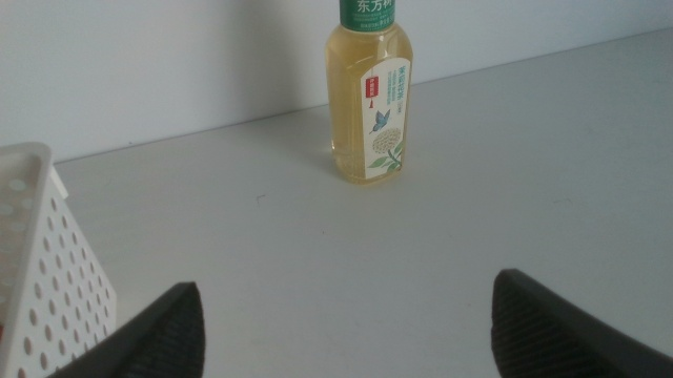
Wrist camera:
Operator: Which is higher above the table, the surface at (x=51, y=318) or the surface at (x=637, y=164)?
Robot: The surface at (x=51, y=318)
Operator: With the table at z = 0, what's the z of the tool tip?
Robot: 20.4 cm
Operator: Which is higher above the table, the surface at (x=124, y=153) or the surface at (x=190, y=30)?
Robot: The surface at (x=190, y=30)
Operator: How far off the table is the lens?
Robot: 31.0 cm
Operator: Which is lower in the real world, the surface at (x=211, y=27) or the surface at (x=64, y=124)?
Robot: The surface at (x=64, y=124)
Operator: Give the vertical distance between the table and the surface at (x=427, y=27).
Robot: 7.4 cm
